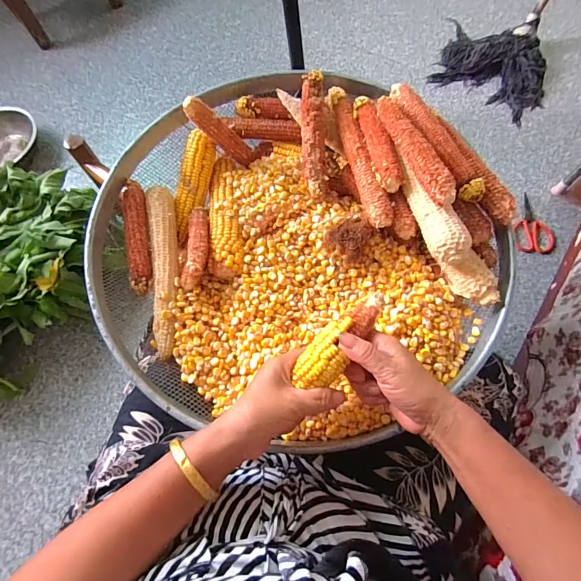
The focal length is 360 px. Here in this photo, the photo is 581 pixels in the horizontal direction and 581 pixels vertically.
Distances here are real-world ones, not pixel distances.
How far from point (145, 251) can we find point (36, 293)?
46.7 cm

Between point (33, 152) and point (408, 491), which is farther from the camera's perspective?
point (33, 152)

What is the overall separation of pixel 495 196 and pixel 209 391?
0.404 m

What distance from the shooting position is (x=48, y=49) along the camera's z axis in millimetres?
1238

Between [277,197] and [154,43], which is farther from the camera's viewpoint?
[154,43]

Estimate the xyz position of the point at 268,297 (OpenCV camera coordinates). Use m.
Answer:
(-0.028, 0.009, 0.454)

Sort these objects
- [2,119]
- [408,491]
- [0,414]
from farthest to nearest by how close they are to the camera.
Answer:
[2,119] → [0,414] → [408,491]

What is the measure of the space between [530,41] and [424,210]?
3.434 ft

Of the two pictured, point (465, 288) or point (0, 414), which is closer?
point (465, 288)

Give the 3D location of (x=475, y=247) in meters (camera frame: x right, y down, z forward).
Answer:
(0.221, -0.051, 0.431)

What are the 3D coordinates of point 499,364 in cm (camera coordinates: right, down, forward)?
(27.2, 9.6, 47.0)

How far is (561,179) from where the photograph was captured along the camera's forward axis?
0.933 m

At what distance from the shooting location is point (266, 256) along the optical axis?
0.476m

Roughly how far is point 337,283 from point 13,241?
2.419 feet

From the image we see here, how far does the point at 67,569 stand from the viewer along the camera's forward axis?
0.829 ft

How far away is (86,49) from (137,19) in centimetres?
21.8

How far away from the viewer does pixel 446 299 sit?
43.0 cm

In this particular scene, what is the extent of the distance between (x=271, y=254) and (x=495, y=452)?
0.319 m

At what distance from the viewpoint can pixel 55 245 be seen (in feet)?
2.567

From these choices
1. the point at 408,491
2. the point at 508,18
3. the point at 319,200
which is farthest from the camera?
the point at 508,18

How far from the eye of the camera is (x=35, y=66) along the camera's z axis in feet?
3.978

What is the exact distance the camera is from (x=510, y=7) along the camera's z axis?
117.6cm

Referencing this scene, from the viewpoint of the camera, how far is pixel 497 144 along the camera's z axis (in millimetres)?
1000
